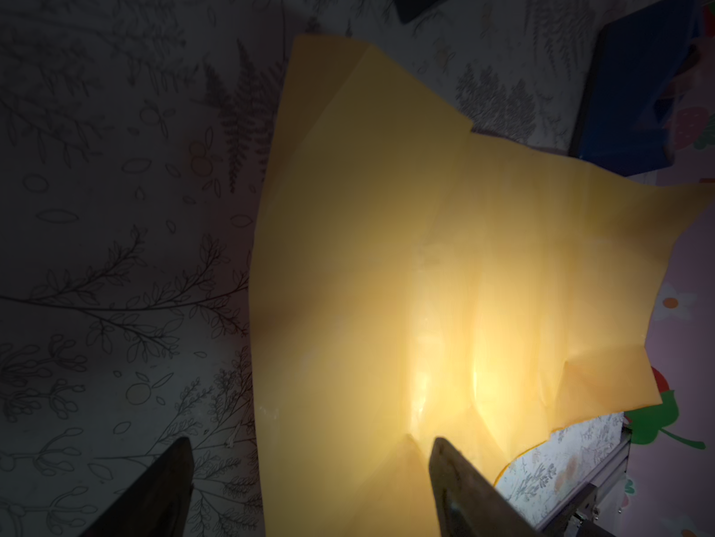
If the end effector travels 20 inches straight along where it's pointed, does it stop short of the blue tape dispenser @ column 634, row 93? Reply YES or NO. NO
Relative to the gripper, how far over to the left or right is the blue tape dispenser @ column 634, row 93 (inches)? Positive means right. 12.3
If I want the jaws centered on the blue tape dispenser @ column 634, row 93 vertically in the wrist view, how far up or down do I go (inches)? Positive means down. -4.3
